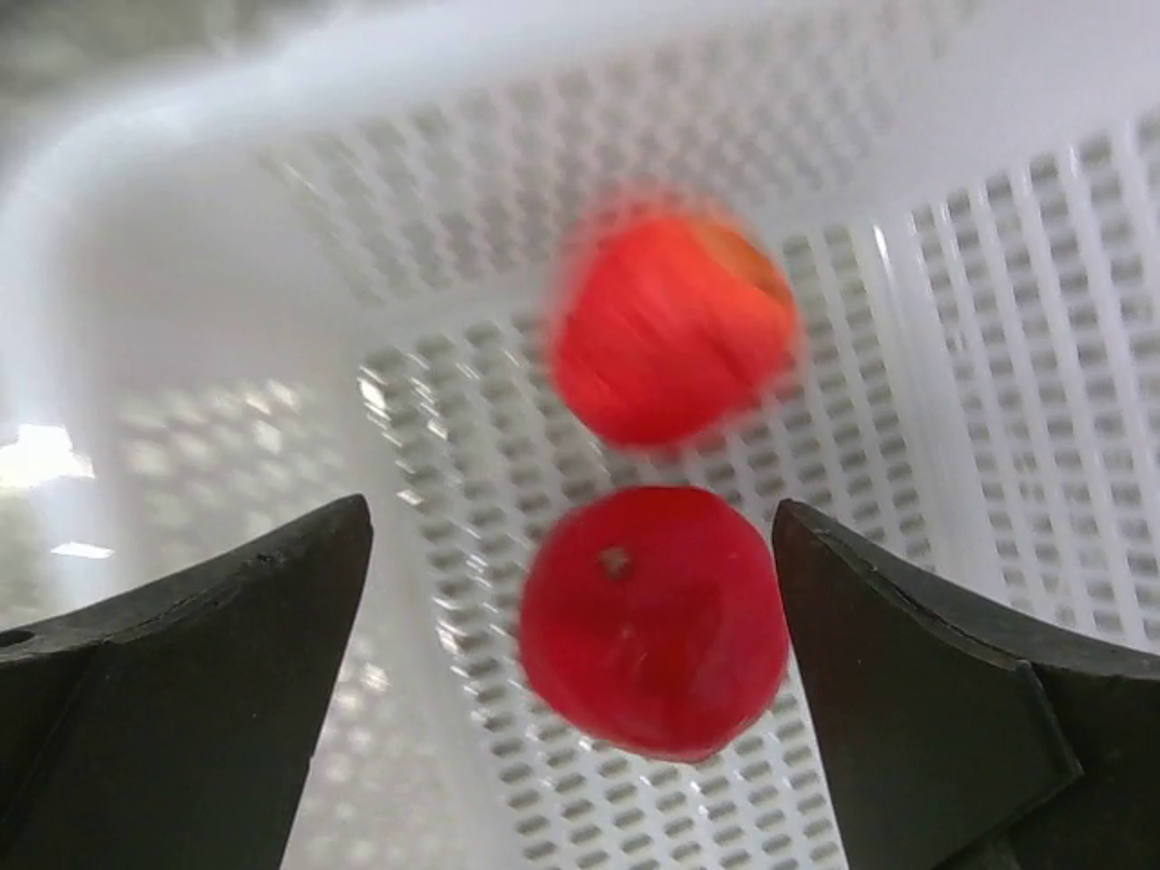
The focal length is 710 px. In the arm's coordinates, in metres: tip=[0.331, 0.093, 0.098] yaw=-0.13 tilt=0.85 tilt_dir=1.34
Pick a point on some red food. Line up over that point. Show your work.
Red food: at (655, 635)
Where the gripper would land: (550, 479)
Offset right in the image ≈ 0.025 m
Offset up in the image ≈ -0.035 m
Image right, in the arm's axes = (cos(yaw), sin(yaw)) = (cos(-0.13), sin(-0.13)) = (0.992, -0.130)
Image up, in the arm's axes = (-sin(yaw), cos(yaw)) = (0.130, 0.992)
Move = offset right × image right + offset up × image up = 0.025 × (0.992, -0.130) + (-0.035) × (0.130, 0.992) = (0.020, -0.038) m
Goal = tip + move = (0.331, 0.093) + (0.020, -0.038) = (0.351, 0.055) m
Distance to move = √(0.020² + (-0.038)²) = 0.043 m
Lined up before moving (within 0.02 m)? 0.043 ≥ 0.02, so no
